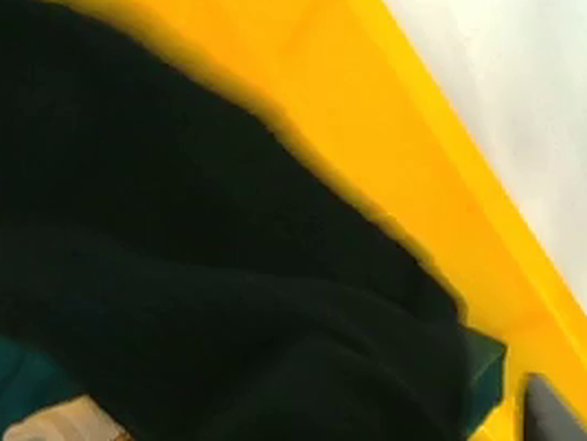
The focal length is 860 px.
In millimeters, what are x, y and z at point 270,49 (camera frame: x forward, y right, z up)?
(320, -7, 61)

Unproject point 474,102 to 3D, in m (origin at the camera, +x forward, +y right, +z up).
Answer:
(0.352, 0.075, 0.049)

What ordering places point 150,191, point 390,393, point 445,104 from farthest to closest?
point 445,104
point 150,191
point 390,393

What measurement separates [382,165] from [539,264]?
0.218 feet

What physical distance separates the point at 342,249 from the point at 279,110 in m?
0.165

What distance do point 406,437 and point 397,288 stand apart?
39mm

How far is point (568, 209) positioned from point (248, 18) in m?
0.150

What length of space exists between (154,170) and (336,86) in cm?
14.8

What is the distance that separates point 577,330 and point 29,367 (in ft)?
0.539

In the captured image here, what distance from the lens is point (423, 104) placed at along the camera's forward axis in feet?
0.894

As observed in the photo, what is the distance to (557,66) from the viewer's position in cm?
37.2

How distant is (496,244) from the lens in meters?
0.267

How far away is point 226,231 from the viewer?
0.161m

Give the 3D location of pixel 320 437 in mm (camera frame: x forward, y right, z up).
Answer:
(112, 4, -29)

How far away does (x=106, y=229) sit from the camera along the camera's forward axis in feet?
0.513

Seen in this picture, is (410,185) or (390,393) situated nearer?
(390,393)

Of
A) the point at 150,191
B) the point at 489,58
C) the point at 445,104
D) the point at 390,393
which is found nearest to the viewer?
the point at 390,393

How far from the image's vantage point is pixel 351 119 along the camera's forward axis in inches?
11.88

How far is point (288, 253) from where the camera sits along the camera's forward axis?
0.529ft

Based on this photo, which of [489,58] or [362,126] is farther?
[489,58]

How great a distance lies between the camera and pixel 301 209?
0.167 meters

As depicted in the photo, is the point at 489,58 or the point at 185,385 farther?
the point at 489,58

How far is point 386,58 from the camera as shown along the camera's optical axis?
0.275 m
